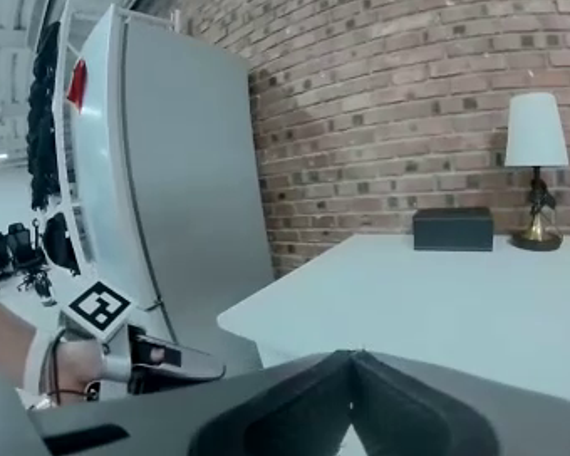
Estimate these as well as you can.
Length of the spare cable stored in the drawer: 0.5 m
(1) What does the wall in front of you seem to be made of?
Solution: Brick.
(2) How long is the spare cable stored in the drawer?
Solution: 0.5 m
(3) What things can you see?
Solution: A table, lamp, dark box, tall grey cabinet, chairs, a person's arm and a black-and-white marker.
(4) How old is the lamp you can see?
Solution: I can't tell the lamp's age from a photo.
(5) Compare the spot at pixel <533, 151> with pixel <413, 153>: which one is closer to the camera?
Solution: The spot at pixel <533, 151>.
